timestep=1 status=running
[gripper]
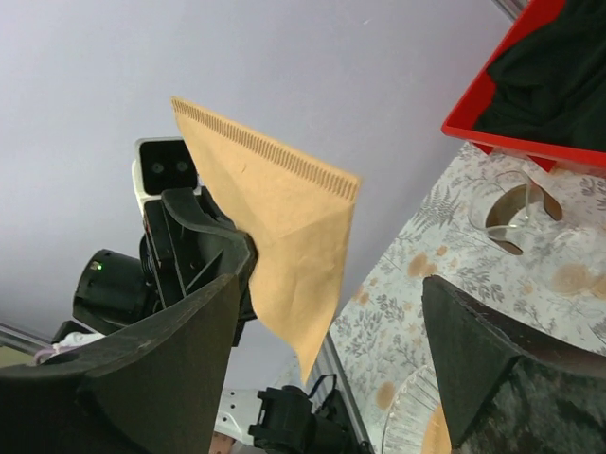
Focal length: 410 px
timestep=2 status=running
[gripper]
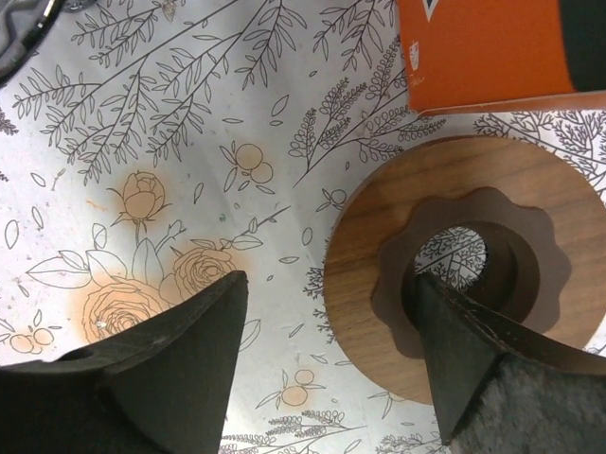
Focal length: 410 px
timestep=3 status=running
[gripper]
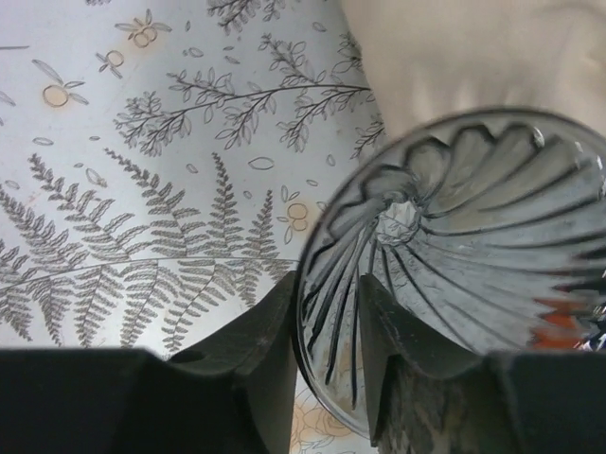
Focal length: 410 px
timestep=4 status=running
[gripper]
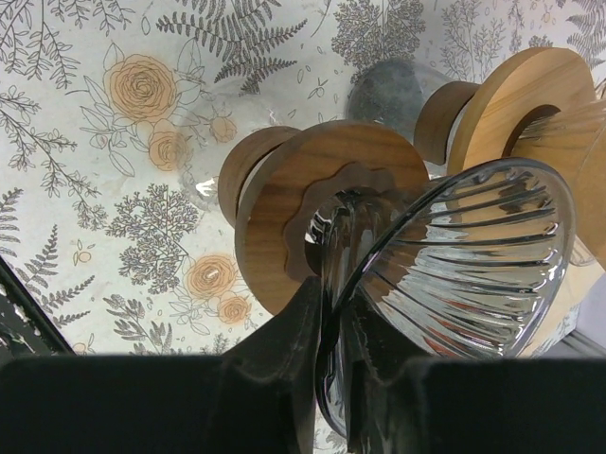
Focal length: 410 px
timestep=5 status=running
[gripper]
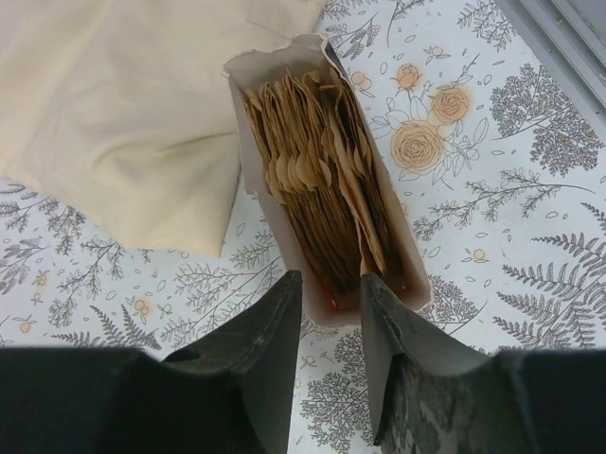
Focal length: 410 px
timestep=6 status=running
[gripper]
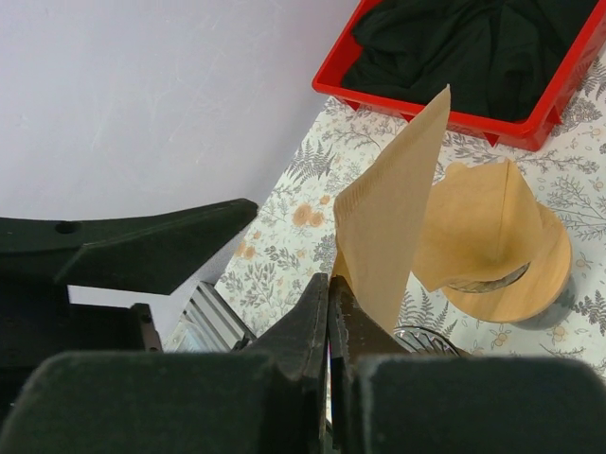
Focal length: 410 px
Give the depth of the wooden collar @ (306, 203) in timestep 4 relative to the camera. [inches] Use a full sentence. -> Relative to the camera, the wooden collar @ (306, 203) in timestep 4 sits at a depth of 6.6 inches.
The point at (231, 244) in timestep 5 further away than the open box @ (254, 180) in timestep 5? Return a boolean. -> true
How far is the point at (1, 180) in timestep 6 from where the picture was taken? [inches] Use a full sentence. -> The distance from the camera to the point at (1, 180) in timestep 6 is 25.1 inches.
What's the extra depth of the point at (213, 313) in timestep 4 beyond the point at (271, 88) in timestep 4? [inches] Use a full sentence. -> Seen from the camera, the point at (213, 313) in timestep 4 lies further off than the point at (271, 88) in timestep 4 by about 2.1 inches.
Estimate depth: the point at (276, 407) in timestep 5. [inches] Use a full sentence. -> The point at (276, 407) in timestep 5 is at a depth of 3.5 inches.
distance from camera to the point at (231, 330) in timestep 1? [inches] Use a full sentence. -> The point at (231, 330) in timestep 1 has a depth from the camera of 5.3 inches.
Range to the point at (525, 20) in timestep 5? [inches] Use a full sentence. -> The camera's distance to the point at (525, 20) in timestep 5 comes out to 12.1 inches.
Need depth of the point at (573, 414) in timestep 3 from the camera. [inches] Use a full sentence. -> Along the camera's viewing axis, the point at (573, 414) in timestep 3 is 1.1 inches out.
